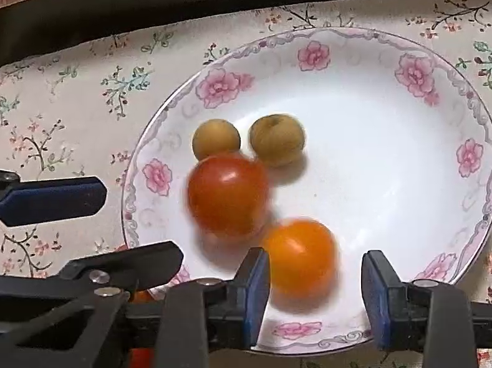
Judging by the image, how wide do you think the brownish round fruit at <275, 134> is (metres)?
About 0.028 metres

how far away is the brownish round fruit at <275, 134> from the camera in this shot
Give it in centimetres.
About 23.2 centimetres

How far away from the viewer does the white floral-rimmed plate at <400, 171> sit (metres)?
About 0.230 metres

